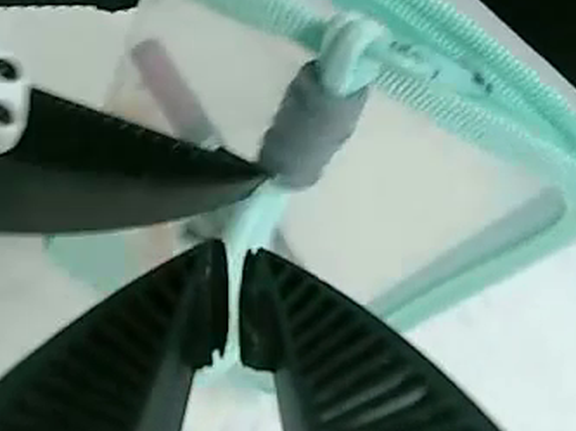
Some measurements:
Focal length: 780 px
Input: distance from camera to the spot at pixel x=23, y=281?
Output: 33.2 centimetres.
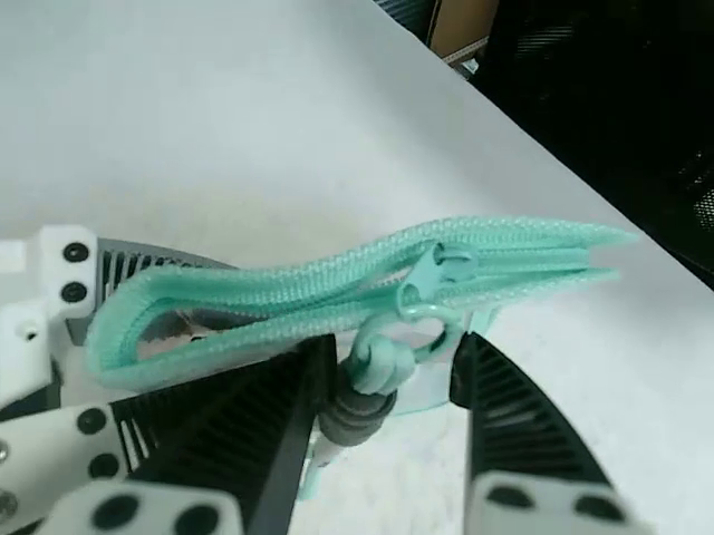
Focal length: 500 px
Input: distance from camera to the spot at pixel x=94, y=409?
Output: 12.9 centimetres.
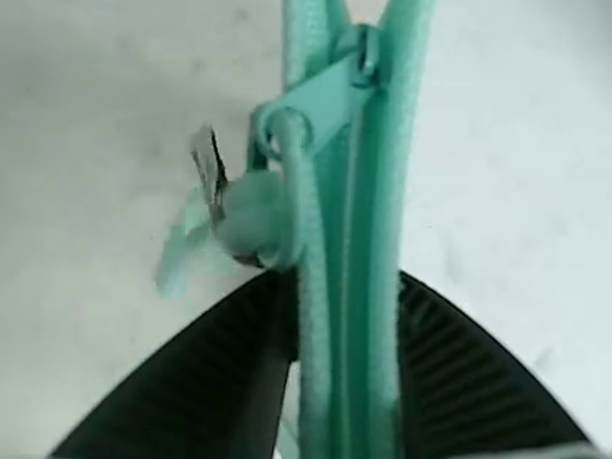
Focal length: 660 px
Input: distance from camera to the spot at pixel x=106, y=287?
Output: 27.8 centimetres.
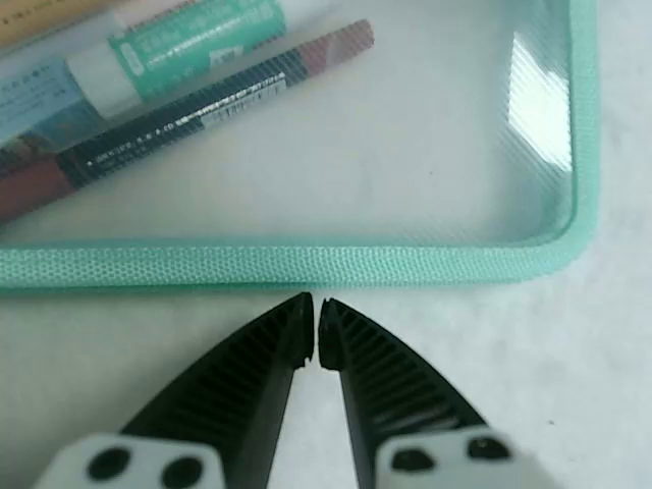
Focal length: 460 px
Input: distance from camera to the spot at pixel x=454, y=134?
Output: 15.4 centimetres.
